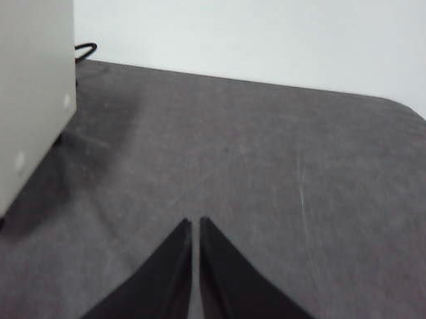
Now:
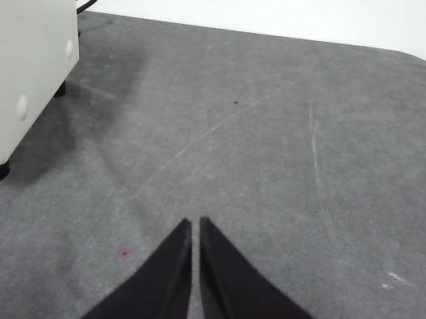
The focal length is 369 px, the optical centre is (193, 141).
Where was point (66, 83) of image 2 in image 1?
[62, 134]
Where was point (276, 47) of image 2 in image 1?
[265, 94]
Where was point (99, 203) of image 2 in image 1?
[91, 256]
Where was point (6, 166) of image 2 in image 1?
[2, 220]
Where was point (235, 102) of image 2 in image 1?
[226, 149]
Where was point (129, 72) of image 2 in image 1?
[123, 121]
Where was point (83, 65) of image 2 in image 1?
[79, 113]
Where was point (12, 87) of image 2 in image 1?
[11, 145]
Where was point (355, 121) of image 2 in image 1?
[341, 168]
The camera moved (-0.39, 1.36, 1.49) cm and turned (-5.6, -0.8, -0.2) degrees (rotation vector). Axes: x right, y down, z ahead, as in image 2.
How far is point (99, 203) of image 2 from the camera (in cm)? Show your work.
In image 1: (91, 256)
Lens distortion: small
Corrected for the turn = (91, 256) rotated by (5.6, 0.8, 0.2) degrees = (99, 217)
Parallax in y = 217 - 203 = 14 px
Pixels from centre = 217 - 141 = 76 px
Depth = (focal length * move down - pixels from centre * move ahead) / parallax = (369 * 1.36 - 76 * 1.49) / 14 = (501.84 - 113.24) / 14 = 388.6 / 14 = 27.8 cm
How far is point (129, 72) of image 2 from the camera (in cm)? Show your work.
In image 1: (123, 121)
Lens distortion: small
Corrected for the turn = (123, 121) rotated by (5.6, 0.8, 0.2) degrees = (128, 84)
Parallax in y = 84 - 72 = 12 px
Pixels from centre = 84 - 141 = -57 px
Depth = (focal length * move down - pixels from centre * move ahead) / parallax = (369 * 1.36 - (-57) * 1.49) / 12 = (501.84 - (-84.93)) / 12 = 586.77 / 12 = 48.9 cm
